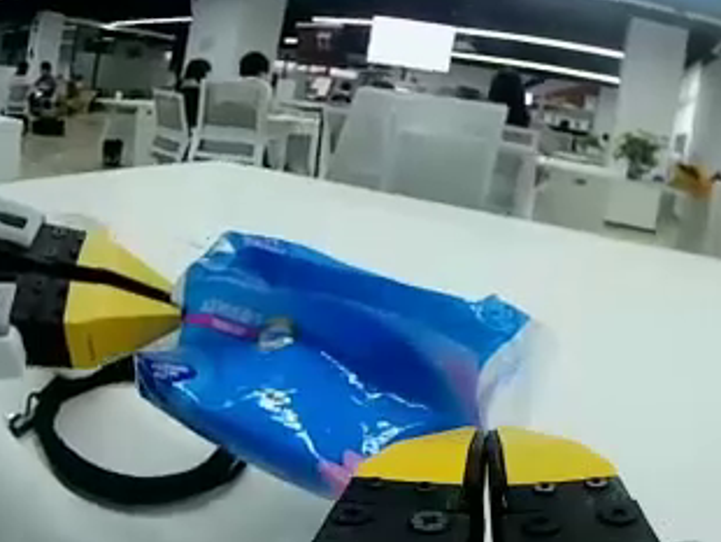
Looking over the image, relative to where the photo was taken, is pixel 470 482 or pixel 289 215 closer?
pixel 470 482

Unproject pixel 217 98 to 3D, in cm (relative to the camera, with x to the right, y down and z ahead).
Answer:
(-95.4, -104.9, 295.6)

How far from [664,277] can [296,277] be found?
0.779 metres

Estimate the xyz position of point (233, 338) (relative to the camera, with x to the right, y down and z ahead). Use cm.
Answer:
(-4.6, 2.4, 17.4)

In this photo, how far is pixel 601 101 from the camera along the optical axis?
450.0cm

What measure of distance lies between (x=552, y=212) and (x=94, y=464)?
2.765m

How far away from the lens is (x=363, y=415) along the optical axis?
0.148 meters

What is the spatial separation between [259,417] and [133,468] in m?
0.142

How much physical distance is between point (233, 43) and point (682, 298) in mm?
4881

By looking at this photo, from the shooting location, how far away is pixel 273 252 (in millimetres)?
188

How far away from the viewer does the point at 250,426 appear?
0.147 metres

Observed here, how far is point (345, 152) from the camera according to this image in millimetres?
1341

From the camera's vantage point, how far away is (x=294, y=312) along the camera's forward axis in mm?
176

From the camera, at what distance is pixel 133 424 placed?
27.1cm

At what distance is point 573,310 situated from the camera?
555 millimetres

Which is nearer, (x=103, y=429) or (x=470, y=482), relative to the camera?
(x=470, y=482)

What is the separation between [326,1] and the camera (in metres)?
4.744

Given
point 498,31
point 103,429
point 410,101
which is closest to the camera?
point 103,429

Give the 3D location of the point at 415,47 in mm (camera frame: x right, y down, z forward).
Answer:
(318, -1469, 3043)

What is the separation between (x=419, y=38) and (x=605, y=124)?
2.631 metres

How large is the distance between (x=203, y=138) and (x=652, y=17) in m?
4.380

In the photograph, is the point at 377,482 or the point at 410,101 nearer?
the point at 377,482

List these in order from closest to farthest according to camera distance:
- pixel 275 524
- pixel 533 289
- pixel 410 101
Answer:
pixel 275 524
pixel 533 289
pixel 410 101
